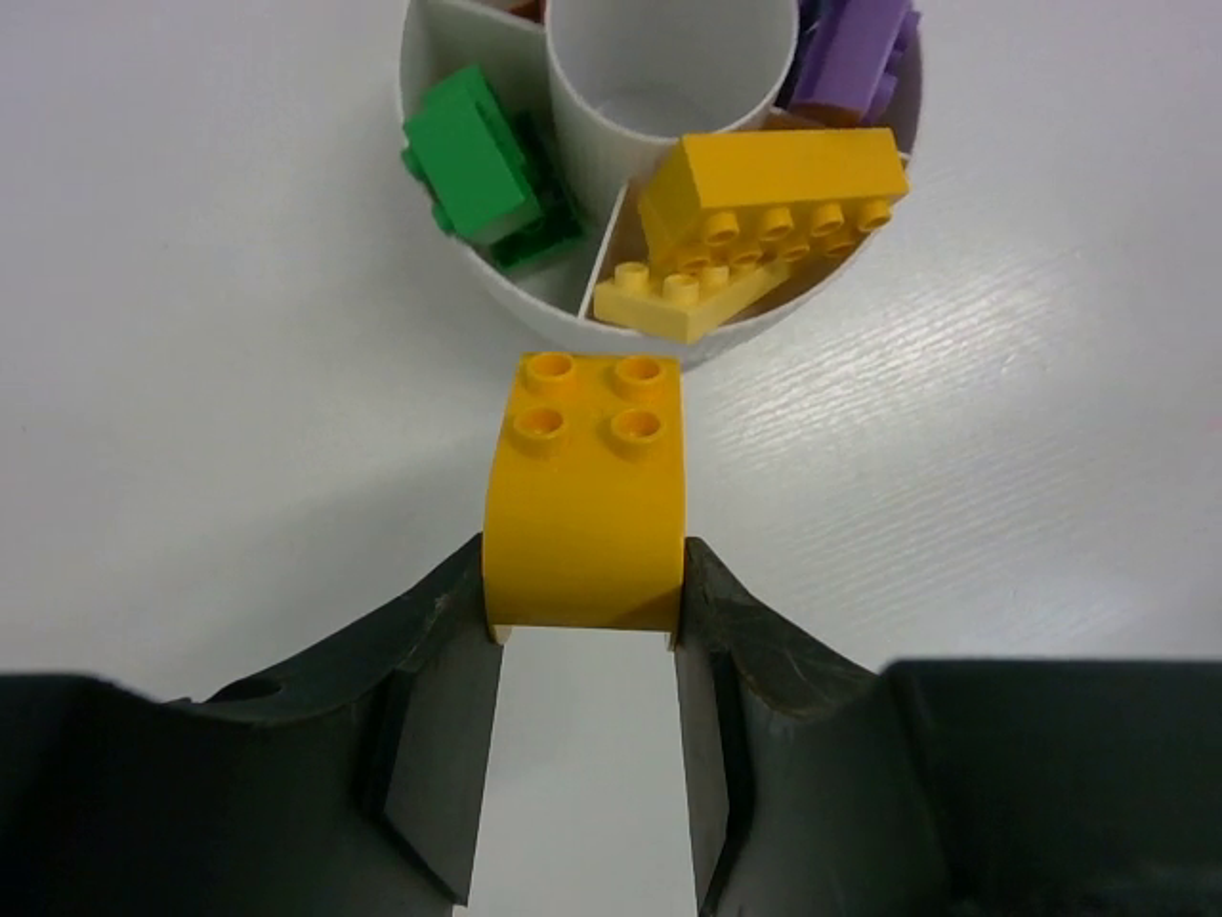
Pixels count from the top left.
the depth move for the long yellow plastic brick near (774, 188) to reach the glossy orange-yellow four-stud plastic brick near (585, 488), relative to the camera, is closer
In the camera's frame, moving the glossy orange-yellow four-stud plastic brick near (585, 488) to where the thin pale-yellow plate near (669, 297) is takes 1.9 centimeters to the right, 4.9 centimeters up and 7.9 centimeters forward.
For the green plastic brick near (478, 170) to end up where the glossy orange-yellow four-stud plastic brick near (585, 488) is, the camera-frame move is 3.0 centimeters to the right, 7.9 centimeters down and 6.9 centimeters back.
